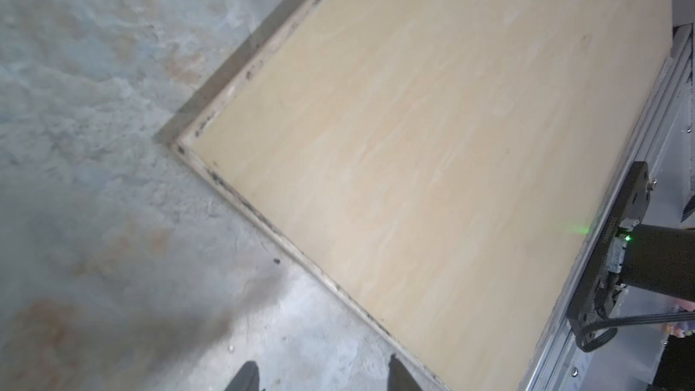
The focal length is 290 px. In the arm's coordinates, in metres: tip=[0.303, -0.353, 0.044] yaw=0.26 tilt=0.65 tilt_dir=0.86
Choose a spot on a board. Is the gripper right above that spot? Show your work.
Board: pixel (416, 136)
Where the gripper would land: (290, 330)
Offset right in the image ~ 0.065 m
Offset up in the image ~ 0.076 m
Image right, in the arm's axes = (cos(yaw), sin(yaw)) = (cos(0.26), sin(0.26)) = (0.966, 0.257)
Image up, in the arm's axes = (-sin(yaw), cos(yaw)) = (-0.257, 0.966)
Move = offset right * image right + offset up * image up = 0.065 * (0.966, 0.257) + 0.076 * (-0.257, 0.966) = (0.043, 0.090) m
Target = tip + move = (0.303, -0.353) + (0.043, 0.090) = (0.346, -0.263) m
Distance to move = sqrt(0.043**2 + 0.090**2) = 0.100 m
Lined up (within 0.02 m)? 0.100 >= 0.02, so no
